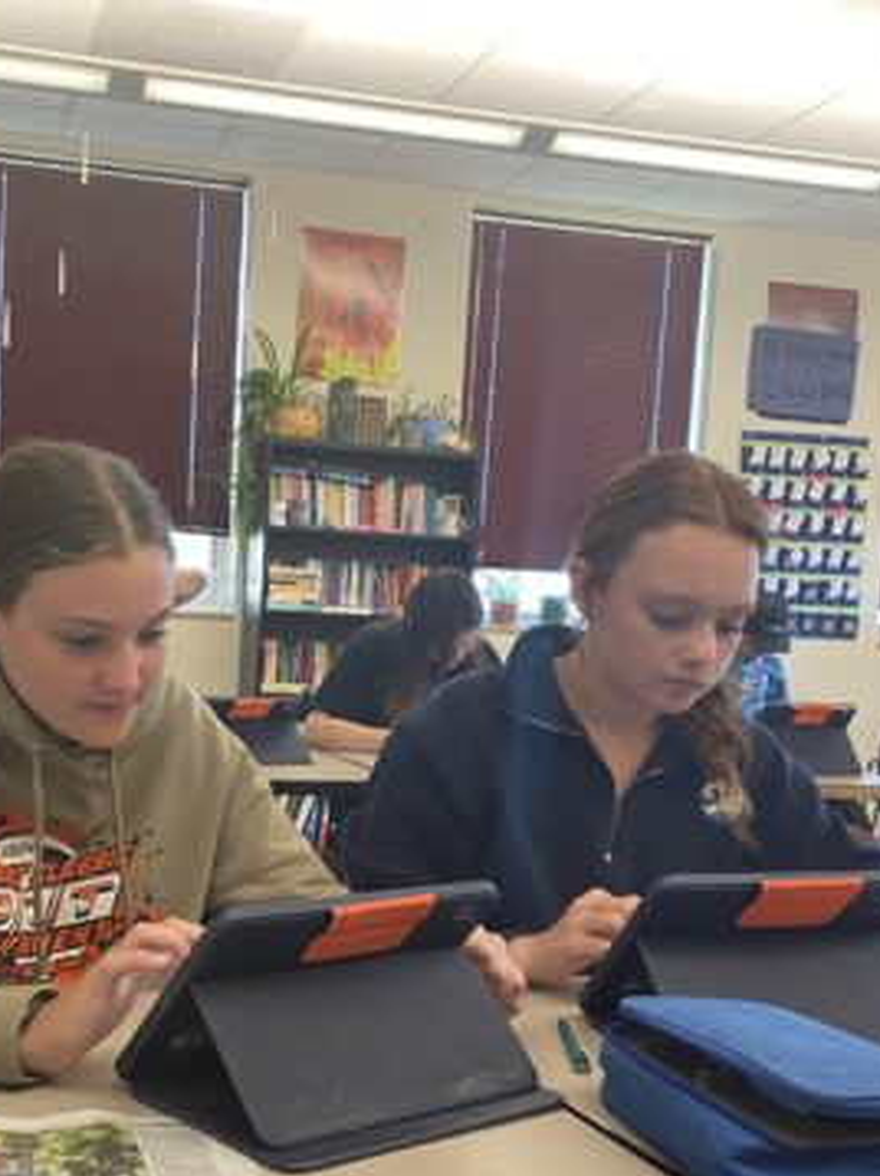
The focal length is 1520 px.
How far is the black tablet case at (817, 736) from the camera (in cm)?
433.2
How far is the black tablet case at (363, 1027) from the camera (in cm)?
106.2
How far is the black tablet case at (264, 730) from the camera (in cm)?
362.1
